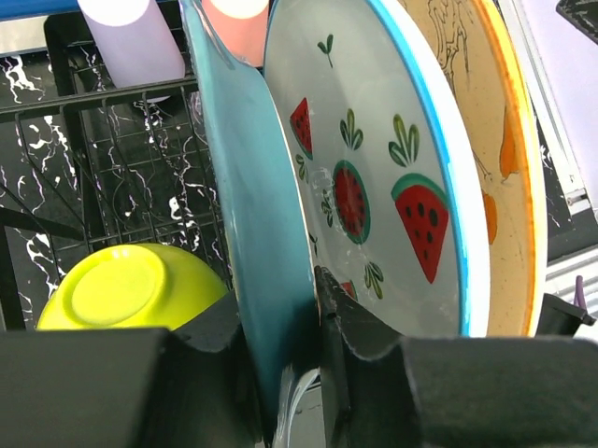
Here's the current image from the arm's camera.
camera range to the surface at x=290, y=357 ... 9.6 cm
the surface at x=82, y=194 depth ... 43.2 cm
farther object (the surface at x=364, y=318 | the surface at x=581, y=74) ... The surface at x=581, y=74
the surface at x=491, y=182 observed depth ... 10.7 cm
camera range to the surface at x=121, y=149 ... 44.9 cm
depth reading for the surface at x=553, y=50 ... 60.1 cm
